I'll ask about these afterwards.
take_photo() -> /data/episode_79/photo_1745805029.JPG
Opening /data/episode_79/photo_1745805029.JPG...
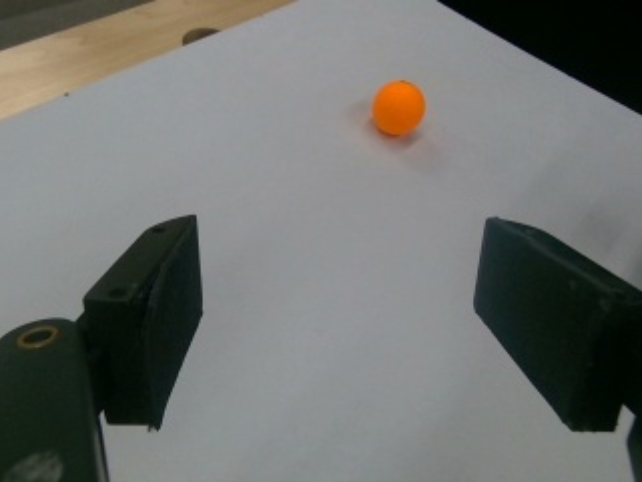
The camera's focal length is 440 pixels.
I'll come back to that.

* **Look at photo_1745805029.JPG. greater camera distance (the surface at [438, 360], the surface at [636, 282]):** the surface at [636, 282]
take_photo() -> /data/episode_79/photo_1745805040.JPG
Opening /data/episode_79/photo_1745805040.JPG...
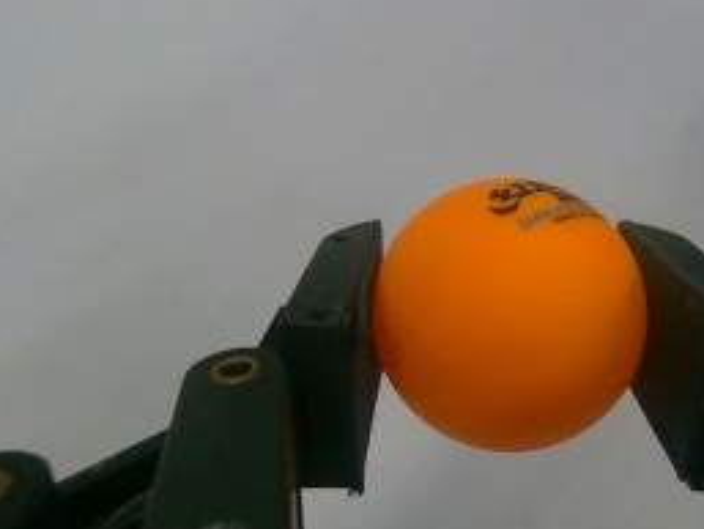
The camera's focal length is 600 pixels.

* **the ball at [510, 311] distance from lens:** 7.6 centimetres
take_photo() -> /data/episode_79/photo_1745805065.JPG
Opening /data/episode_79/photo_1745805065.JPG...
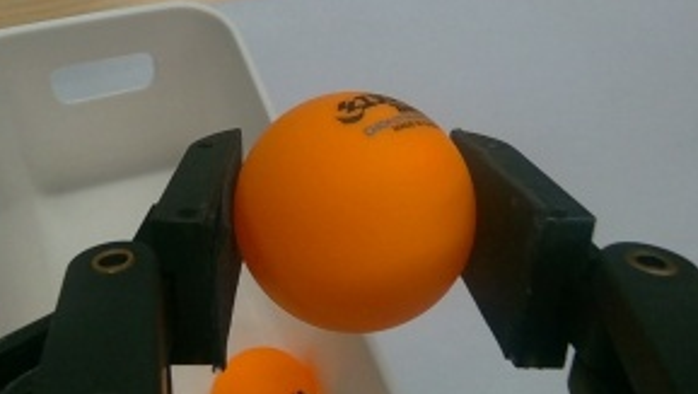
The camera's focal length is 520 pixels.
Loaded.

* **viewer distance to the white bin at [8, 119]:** 18.8 centimetres
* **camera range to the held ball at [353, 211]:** 7.8 centimetres
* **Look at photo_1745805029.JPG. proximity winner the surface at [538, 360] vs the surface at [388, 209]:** the surface at [538, 360]
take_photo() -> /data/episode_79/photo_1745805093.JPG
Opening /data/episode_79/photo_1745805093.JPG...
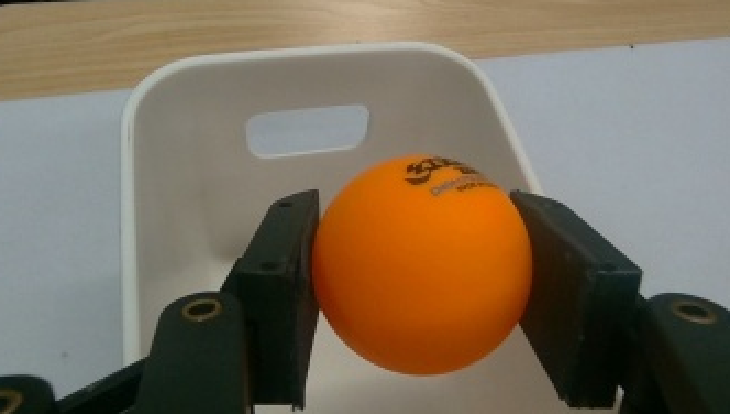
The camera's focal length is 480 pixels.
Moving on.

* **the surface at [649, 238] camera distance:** 23.3 centimetres
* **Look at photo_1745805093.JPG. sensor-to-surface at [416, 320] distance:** 7.7 centimetres
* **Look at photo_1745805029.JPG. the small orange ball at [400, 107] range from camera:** 32.5 centimetres
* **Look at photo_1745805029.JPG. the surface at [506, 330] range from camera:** 9.5 centimetres
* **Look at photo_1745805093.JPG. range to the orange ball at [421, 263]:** 7.6 centimetres
